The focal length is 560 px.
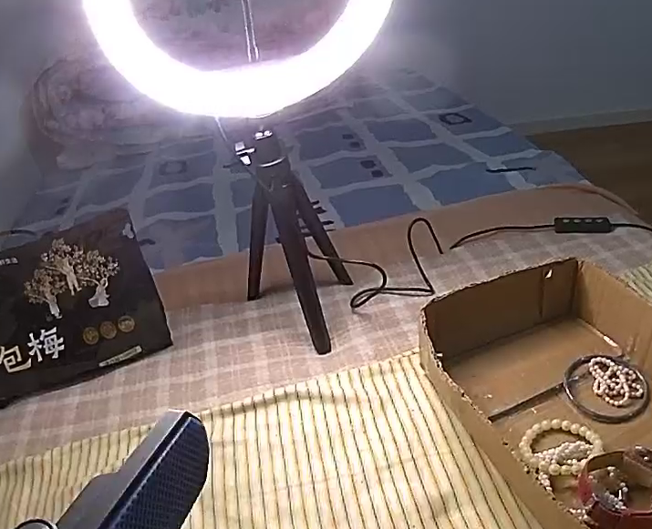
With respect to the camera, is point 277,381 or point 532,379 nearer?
point 532,379

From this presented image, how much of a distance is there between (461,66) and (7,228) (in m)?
1.463

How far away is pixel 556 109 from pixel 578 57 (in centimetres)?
21.6

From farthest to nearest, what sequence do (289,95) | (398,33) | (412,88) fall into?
(398,33), (412,88), (289,95)

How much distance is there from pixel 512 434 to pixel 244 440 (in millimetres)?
206

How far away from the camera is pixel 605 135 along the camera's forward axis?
186.2cm

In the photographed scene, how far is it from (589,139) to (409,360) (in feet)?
5.528

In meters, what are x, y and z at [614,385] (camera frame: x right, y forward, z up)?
(0.223, 0.393, -0.097)

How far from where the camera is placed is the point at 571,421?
383mm

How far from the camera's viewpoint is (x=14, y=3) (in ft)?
3.584

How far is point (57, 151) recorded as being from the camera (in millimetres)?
1157

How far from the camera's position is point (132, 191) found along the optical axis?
1000 millimetres

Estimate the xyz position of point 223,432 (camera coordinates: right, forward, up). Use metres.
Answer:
(-0.086, 0.435, -0.133)

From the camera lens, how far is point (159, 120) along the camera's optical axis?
1.177 m

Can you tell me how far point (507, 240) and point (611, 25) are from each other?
1.622m

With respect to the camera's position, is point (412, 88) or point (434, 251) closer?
point (434, 251)

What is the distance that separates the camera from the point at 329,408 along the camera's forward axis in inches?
17.43

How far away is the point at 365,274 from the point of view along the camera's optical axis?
2.031 ft

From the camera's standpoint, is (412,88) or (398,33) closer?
(412,88)

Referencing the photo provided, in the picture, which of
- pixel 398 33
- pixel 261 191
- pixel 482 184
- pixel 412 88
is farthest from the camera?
pixel 398 33

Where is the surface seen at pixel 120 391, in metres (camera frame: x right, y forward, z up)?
(-0.199, 0.502, -0.119)

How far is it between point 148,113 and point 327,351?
86.2cm

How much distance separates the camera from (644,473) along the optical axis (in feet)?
0.991
